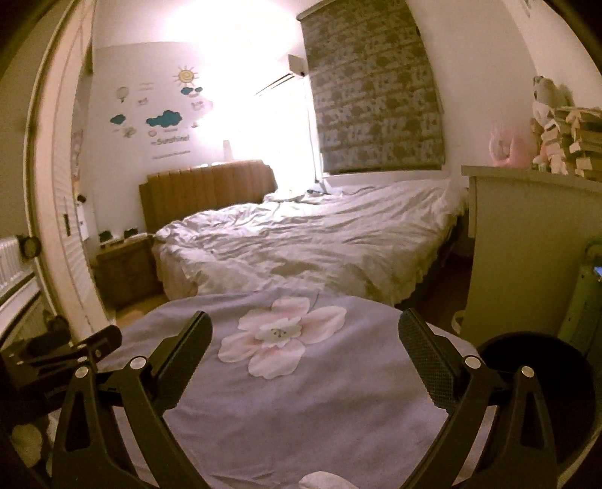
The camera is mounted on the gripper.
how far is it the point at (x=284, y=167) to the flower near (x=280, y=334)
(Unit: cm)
It comes to 264.5 cm.
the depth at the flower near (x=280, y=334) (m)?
Approximately 0.294 m.
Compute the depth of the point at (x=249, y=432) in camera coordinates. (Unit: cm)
Depth: 15.4 cm.
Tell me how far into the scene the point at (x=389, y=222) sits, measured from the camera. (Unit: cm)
Roughly 112.0 cm.
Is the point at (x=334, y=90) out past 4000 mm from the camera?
Nope.
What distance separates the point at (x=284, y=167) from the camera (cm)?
It's 268.0 cm away.
